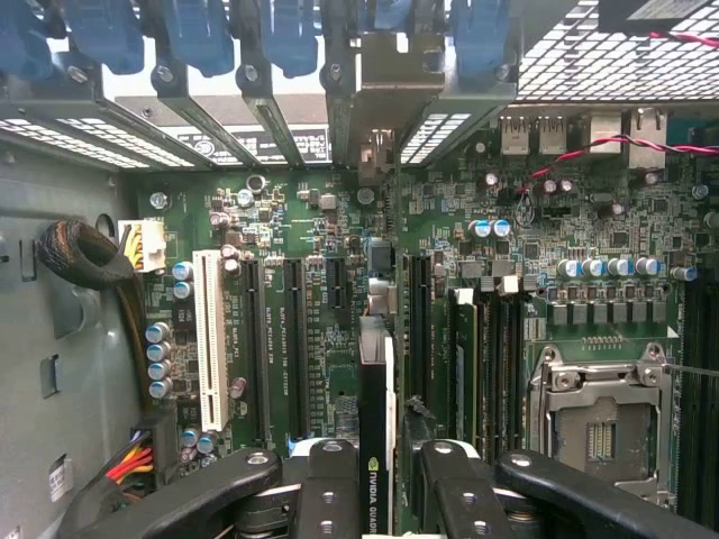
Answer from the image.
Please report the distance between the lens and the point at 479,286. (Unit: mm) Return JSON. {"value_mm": 207}
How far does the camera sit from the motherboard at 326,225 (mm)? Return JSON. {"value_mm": 217}
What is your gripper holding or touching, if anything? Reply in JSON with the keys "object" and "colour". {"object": "graphics card", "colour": "black"}
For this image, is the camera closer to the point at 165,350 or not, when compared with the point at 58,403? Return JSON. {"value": false}
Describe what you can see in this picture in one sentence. Black gripper fingers reach in around a black NVIDIA Quadro graphics card inside an open computer case, with a green circuit board full of slots, capacitors and cables behind it.
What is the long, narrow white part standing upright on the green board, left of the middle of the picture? a white expansion slot
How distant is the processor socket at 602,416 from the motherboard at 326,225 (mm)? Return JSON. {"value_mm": 173}
